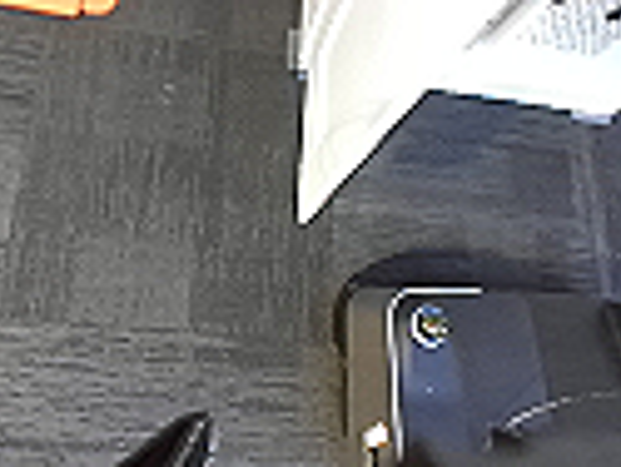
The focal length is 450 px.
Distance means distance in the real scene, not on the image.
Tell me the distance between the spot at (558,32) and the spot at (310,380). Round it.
0.95 meters
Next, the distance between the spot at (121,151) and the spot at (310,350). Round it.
0.54 meters
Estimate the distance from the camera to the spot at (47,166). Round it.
0.81 meters
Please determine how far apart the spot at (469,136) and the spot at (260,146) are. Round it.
0.49 meters
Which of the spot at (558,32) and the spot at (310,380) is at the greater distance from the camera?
the spot at (558,32)
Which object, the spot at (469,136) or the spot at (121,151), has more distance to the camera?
the spot at (469,136)
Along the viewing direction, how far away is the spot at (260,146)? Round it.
0.94 meters
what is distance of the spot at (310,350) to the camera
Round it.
0.86 meters
